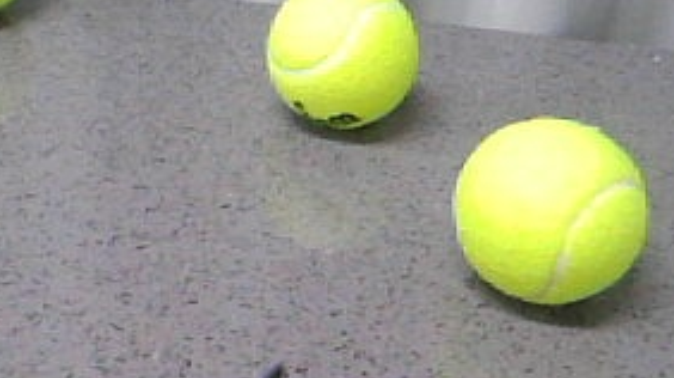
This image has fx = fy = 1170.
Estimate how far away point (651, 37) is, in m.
0.671
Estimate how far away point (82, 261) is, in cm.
43.4
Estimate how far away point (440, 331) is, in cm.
41.1
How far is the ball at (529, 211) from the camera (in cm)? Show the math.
Real size: about 6.6 cm
Endpoints: (452, 211), (648, 211)
Apparent size = 648 - 452 = 196 px
Depth = focal length * real size / apparent size = 1170 * 6.6 / 196 = 39.4 cm
